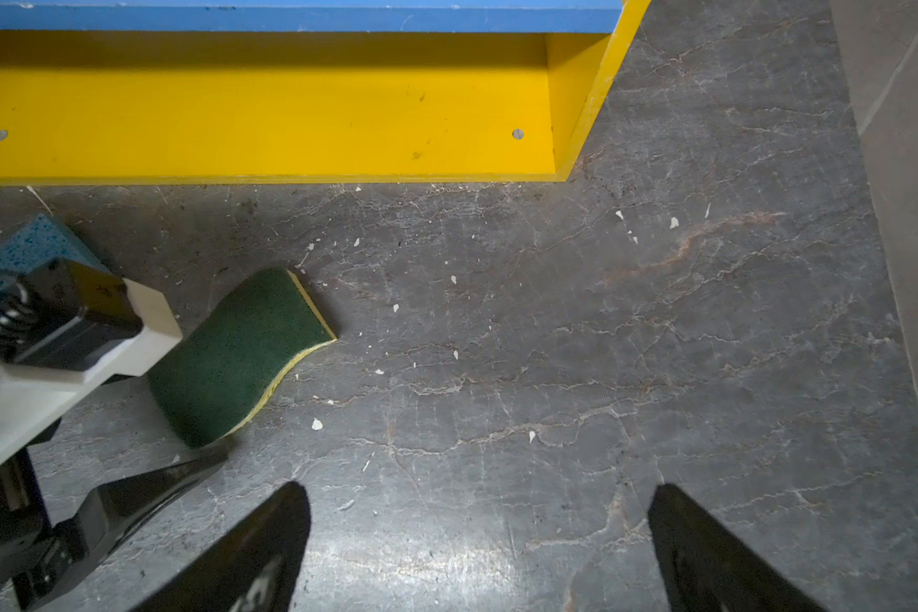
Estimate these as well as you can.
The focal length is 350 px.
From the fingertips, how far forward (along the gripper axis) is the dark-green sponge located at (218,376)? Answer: 13.8 centimetres
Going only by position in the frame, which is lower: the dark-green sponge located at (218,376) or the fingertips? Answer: the fingertips
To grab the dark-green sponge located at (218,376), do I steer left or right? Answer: left
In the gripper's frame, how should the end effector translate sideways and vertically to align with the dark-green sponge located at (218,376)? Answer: left by 19.2 centimetres, down by 7.2 centimetres
